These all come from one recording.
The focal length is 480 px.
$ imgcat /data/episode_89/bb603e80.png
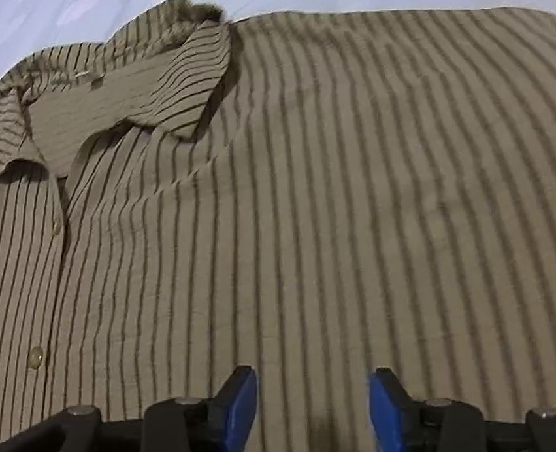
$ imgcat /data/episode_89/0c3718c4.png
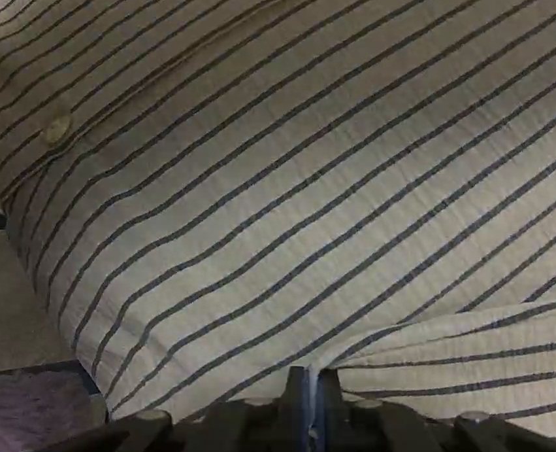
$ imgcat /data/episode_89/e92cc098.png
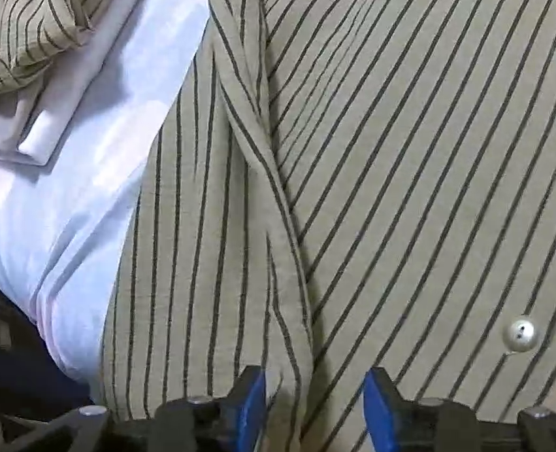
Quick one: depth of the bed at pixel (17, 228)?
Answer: About 32.7 cm.
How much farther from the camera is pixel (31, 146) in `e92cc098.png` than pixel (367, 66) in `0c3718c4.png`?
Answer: 16.2 cm.
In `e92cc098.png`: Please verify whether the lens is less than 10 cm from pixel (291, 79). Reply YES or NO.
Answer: NO.
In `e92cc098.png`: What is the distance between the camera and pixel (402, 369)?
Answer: About 18.2 cm.
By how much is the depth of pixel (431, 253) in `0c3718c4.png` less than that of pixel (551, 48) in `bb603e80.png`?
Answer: 9.1 cm.
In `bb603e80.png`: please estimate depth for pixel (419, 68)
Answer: About 30.2 cm.
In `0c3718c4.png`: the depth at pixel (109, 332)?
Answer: About 16.3 cm.
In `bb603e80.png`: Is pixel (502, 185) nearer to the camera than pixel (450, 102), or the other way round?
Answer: Pixel (502, 185).
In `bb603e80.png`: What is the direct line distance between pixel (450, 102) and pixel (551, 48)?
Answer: About 6.8 cm.
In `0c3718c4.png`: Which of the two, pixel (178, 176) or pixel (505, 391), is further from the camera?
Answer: Pixel (178, 176).
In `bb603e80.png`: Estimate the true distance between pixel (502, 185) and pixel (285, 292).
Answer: About 11.5 cm.
